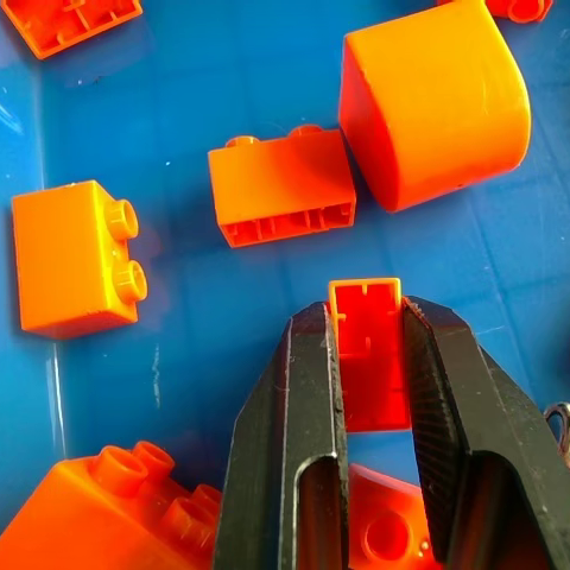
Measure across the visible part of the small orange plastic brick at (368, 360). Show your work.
True size ≈ 3.0 cm
Edges: (364, 280), (373, 430)
Size in the image = √((373 - 364)² + (430 - 280)²) = 150 px
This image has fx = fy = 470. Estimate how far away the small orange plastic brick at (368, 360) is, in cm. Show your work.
Distance from the camera = focal length · true size / size in the image = 470 · 3.0 / 150 = 9.4 cm
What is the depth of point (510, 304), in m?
0.109
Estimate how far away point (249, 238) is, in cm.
10.8
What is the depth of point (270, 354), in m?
0.106
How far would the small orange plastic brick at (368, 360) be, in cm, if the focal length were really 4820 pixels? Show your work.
Distance from the camera = focal length · true size / size in the image = 4820 · 3.0 / 150 = 96.4 cm
